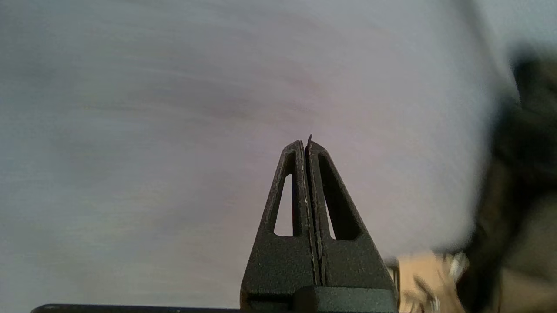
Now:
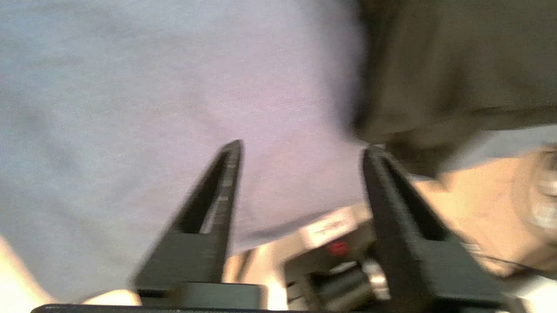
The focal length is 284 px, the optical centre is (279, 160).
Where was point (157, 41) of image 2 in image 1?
[276, 12]
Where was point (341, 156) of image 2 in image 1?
[419, 217]
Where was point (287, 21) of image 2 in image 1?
[422, 47]
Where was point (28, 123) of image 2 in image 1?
[30, 73]
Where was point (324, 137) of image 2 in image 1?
[414, 193]
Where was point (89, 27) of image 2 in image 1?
out of view
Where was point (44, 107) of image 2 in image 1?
[70, 55]
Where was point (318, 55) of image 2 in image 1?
[437, 97]
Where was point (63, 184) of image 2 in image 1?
[68, 194]
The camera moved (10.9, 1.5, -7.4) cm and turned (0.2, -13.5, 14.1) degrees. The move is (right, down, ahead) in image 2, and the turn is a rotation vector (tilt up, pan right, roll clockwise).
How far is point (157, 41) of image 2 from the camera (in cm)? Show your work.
Same point in image 1: (276, 12)
Lens distortion: small
Corrected for the turn = (276, 12) rotated by (-0.2, 13.5, -14.1) degrees = (306, 9)
Shift in x = 306 - 157 = 149 px
Pixels from centre = 306 - 279 = 27 px
Depth = (focal length * move right - pixels from centre * move ahead) / shift = (284 * 10.9 - 27 * (-7.4)) / 149 = (3095.6 - (-199.8)) / 149 = 3295.4 / 149 = 22.1 cm
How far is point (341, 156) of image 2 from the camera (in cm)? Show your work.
Same point in image 1: (419, 217)
Lens distortion: small
Corrected for the turn = (419, 217) rotated by (-0.2, 13.5, -14.1) degrees = (527, 177)
Shift in x = 527 - 341 = 186 px
Pixels from centre = 527 - 279 = 248 px
Depth = (focal length * move right - pixels from centre * move ahead) / shift = (284 * 10.9 - 248 * (-7.4)) / 186 = (3095.6 - (-1835.2)) / 186 = 4930.8 / 186 = 26.5 cm
